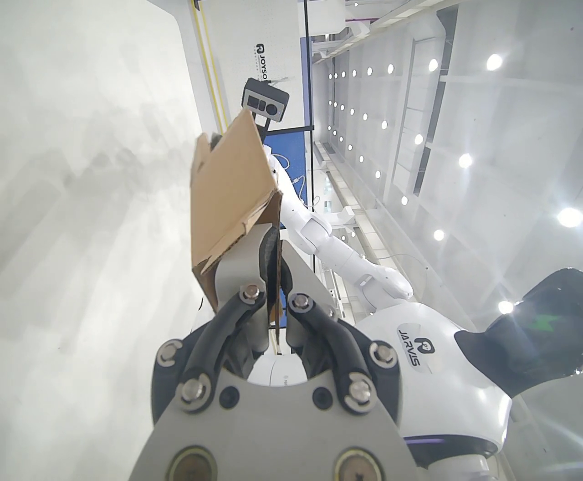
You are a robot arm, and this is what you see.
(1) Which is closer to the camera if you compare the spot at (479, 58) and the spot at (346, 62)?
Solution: spot at (479, 58)
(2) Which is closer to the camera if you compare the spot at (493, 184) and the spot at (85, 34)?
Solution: spot at (85, 34)
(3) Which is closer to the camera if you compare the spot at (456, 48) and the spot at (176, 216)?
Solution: spot at (176, 216)
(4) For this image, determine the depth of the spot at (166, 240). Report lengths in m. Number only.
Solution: 0.41
